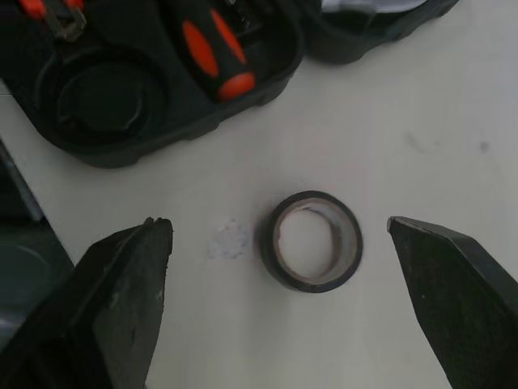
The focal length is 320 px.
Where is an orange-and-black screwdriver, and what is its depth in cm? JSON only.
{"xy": [216, 53], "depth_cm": 16.4}
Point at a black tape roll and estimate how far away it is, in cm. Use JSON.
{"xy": [348, 242], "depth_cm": 17.0}
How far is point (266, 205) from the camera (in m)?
0.175
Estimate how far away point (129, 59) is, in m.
0.168
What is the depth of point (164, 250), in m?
0.095
